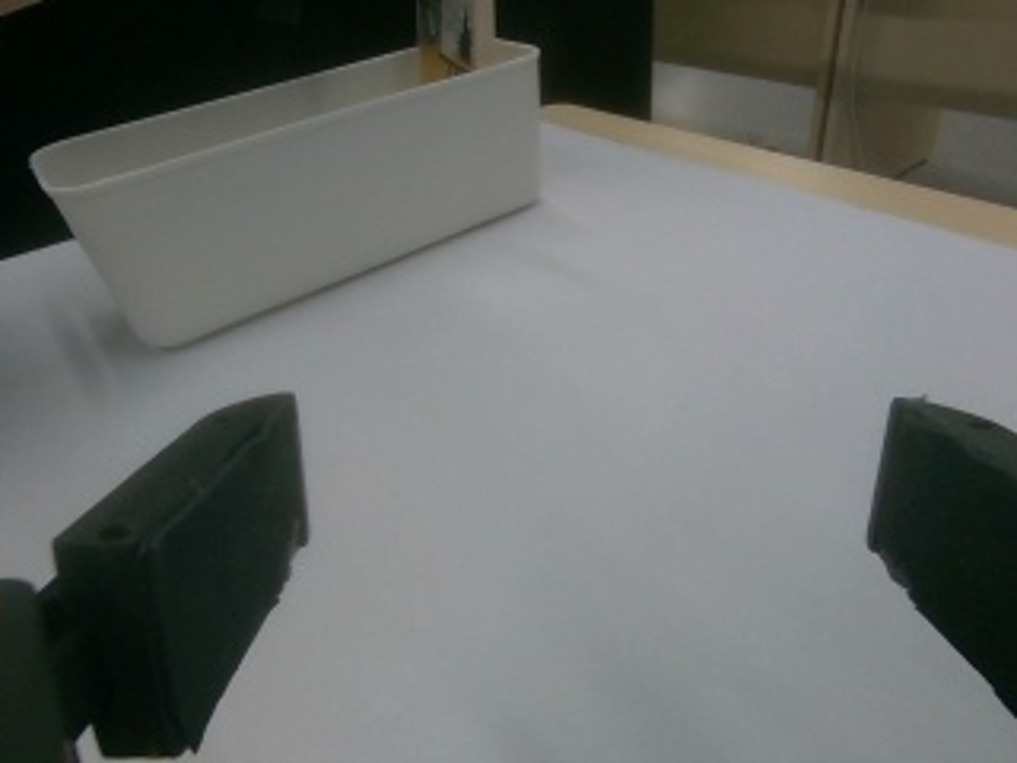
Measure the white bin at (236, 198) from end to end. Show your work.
Actual size ≈ 25.7 cm
Edges: (88, 251), (540, 131)
Size in the image = √((540 − 88)² + (251 − 131)²) = 468 px
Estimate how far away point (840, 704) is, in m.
0.19
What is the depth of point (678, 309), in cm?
34.6
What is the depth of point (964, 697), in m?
0.18
